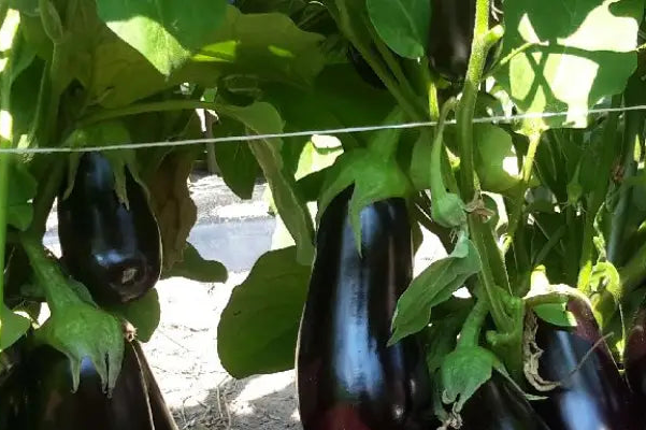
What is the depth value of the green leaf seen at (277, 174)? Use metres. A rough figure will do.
0.82
